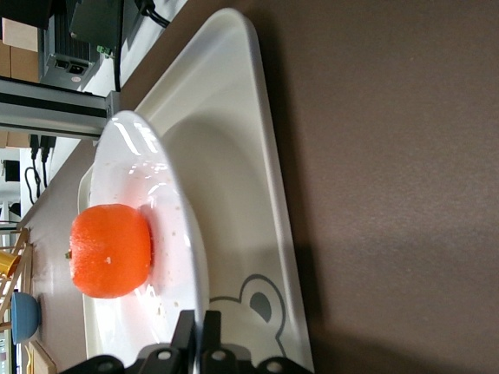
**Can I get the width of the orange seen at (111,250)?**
5.7 centimeters

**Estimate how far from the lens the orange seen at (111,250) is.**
22.7 centimeters

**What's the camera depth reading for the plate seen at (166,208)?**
22.1 centimeters

